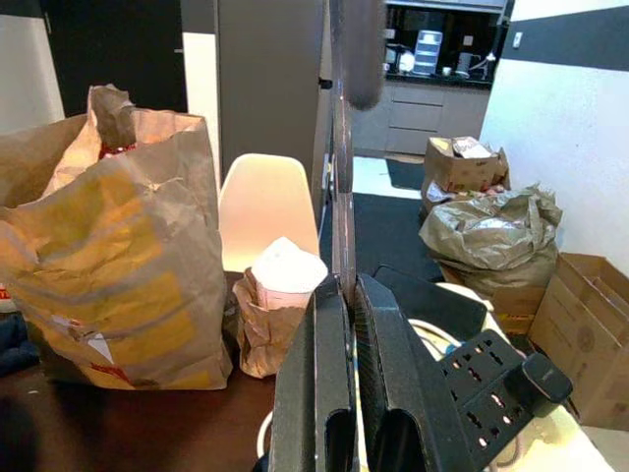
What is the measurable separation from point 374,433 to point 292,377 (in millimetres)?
17

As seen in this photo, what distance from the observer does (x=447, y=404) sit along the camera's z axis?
67 millimetres

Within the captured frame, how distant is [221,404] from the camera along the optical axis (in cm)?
43.7

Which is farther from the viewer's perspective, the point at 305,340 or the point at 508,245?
the point at 508,245

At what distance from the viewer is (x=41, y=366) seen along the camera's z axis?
468 millimetres

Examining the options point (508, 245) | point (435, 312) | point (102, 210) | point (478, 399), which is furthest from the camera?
point (508, 245)

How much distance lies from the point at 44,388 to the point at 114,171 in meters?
0.284

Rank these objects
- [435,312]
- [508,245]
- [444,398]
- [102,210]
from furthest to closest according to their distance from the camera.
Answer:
1. [508,245]
2. [435,312]
3. [102,210]
4. [444,398]

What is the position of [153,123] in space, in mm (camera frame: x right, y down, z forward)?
(-169, -117, 423)

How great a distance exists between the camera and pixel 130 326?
1.160ft

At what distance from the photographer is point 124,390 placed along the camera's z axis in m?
0.440

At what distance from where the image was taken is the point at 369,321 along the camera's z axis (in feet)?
0.277

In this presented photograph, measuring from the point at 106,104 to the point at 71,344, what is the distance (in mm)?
247

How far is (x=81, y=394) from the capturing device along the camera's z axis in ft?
1.417

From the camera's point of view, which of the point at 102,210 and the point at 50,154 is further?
the point at 50,154

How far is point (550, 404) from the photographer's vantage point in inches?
14.69

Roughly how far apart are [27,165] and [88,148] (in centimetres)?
5.4

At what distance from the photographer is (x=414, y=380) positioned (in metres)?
0.070

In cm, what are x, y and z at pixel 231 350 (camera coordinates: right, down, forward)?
(-10.1, 14.6, 49.6)

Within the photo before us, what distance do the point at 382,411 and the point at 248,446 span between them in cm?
38.6

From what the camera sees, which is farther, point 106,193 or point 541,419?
point 541,419

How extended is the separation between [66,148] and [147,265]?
16.8 cm

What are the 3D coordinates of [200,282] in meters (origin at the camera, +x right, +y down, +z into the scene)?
(-0.111, 0.049, 0.398)
